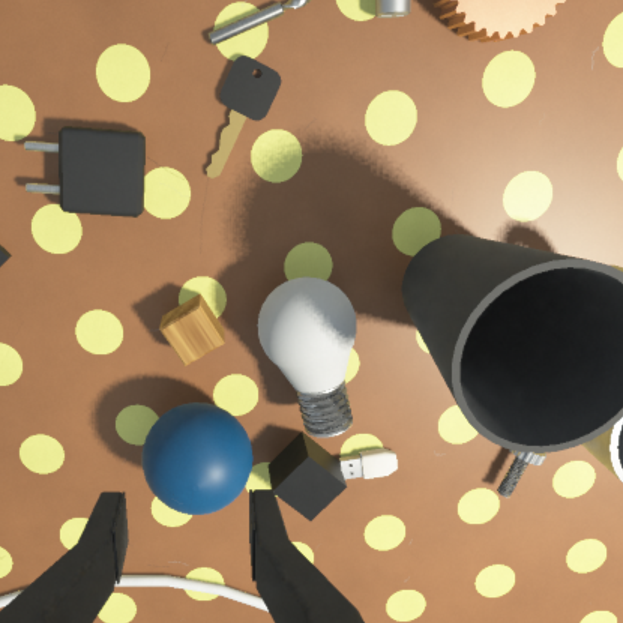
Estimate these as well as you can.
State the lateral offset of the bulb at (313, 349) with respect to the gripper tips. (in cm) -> Should be 5.0 cm right.
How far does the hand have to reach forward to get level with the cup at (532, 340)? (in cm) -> Approx. 13.5 cm.
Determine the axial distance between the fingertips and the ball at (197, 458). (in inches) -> 4.9 in.
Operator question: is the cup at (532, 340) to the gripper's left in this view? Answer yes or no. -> no
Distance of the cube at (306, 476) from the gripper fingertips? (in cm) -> approx 17.9 cm
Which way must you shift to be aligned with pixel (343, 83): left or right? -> Hmm, right.
